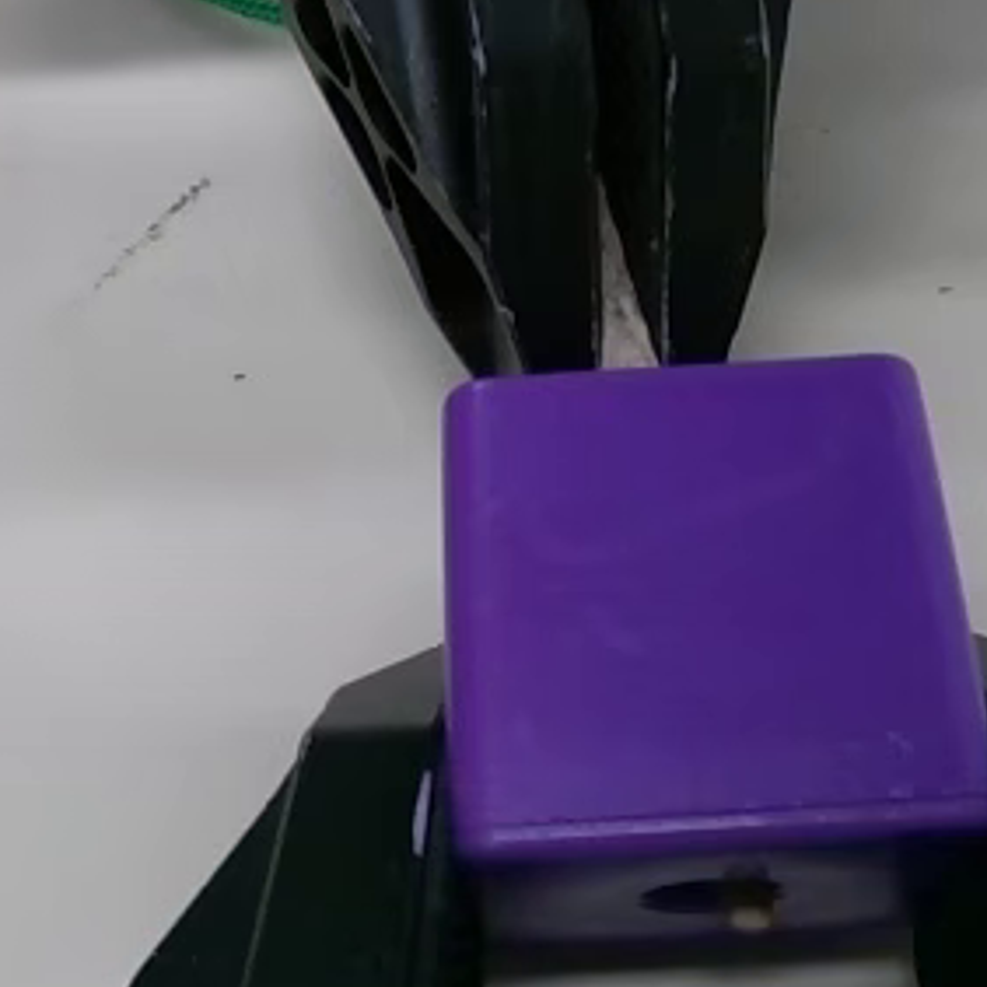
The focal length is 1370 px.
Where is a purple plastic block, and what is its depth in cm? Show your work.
Location: (708, 628)
Edge pixels: (449, 632), (959, 597)
Span in the image = √((959 − 449)² + (632 − 597)²) = 511 px
Physical span ≈ 2.7 cm
Depth = focal length × physical span / span in the image = 1370 × 2.7 / 511 = 7.2 cm
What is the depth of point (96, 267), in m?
0.124
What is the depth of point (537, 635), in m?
0.074
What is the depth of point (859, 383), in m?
0.079
